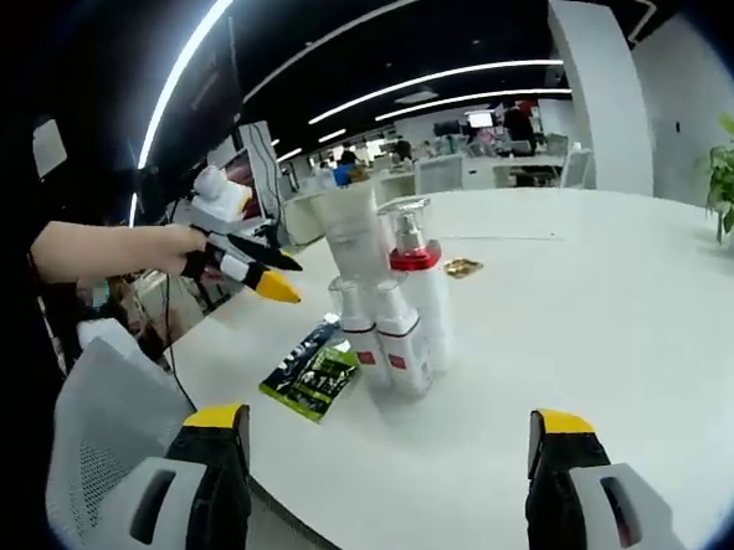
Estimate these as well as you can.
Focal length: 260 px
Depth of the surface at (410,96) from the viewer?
Maybe 4.615m.

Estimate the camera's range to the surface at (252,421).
Looks like 0.241m.

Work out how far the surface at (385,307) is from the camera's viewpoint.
Around 0.186m.

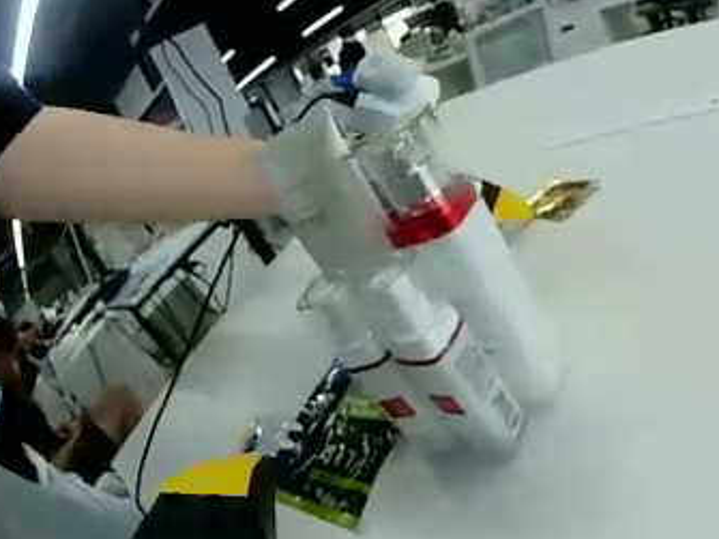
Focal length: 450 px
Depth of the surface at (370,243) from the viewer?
Maybe 0.213m.

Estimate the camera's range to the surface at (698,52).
Looks like 0.532m.

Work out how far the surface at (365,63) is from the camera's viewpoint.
Around 0.343m.

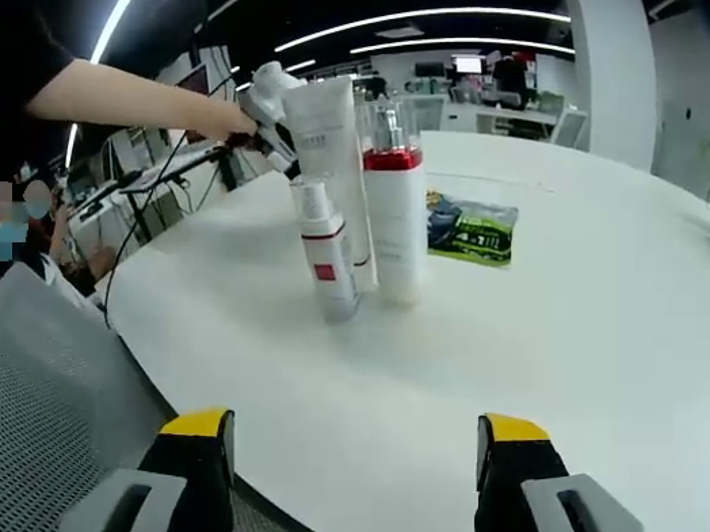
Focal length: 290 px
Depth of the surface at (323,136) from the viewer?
Maybe 0.195m.

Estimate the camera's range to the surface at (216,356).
Looks like 0.223m.

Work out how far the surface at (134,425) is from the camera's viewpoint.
Around 0.168m.

